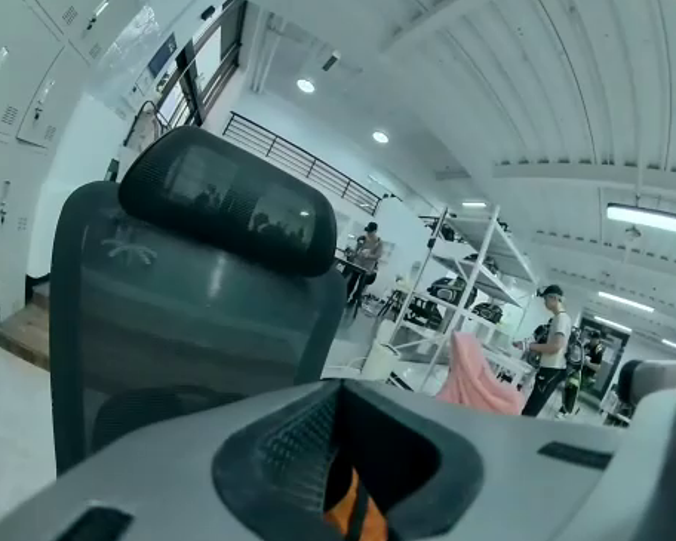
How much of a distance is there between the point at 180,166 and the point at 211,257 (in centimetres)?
14.2

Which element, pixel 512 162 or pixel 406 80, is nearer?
pixel 406 80

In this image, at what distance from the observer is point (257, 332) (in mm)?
370

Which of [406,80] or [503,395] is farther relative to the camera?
[406,80]

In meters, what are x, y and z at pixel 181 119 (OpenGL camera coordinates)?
(-2.906, 2.835, -3.254)

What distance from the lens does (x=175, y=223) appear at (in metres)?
0.281

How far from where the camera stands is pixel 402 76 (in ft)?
5.227

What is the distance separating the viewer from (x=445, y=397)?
1.321 metres

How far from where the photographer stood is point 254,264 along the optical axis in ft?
1.229

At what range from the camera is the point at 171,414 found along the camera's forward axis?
0.859 ft

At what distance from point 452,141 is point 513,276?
2182 mm

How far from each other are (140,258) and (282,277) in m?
0.233

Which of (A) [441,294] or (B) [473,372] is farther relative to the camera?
(A) [441,294]

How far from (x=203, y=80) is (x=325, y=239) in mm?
5375

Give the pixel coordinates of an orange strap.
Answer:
[363,535]

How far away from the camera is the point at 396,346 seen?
7.345 ft

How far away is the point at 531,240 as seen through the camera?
333.8 cm

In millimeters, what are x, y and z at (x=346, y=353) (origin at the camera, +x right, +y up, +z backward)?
(80, -816, -2129)
